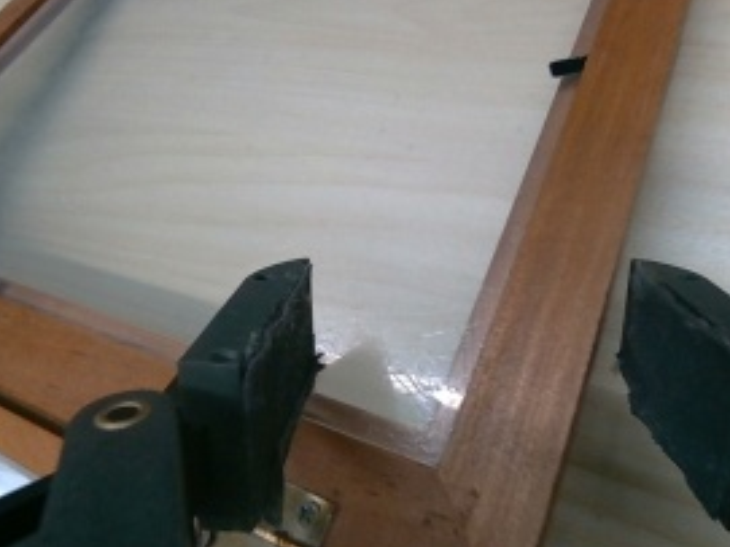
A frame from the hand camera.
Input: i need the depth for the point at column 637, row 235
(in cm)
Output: ~14 cm
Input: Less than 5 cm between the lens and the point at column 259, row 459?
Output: No
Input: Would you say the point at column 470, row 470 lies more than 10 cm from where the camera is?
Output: No
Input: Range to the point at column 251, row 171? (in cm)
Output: ~20 cm
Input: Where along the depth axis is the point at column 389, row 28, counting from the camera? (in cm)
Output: ~19 cm
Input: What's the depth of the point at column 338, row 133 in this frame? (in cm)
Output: ~19 cm
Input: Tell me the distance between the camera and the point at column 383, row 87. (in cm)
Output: ~19 cm
